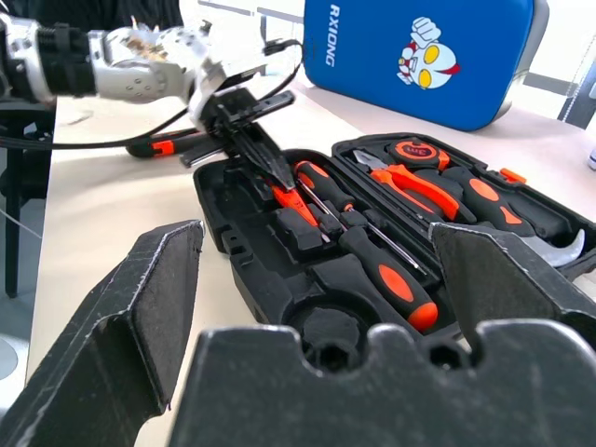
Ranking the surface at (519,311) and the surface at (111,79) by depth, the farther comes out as the surface at (111,79).
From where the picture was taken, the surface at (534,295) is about 0.06 m away.
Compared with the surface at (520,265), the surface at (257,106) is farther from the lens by 0.27 m.
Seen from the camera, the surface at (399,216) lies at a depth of 0.30 m.
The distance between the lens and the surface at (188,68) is 0.33 m.
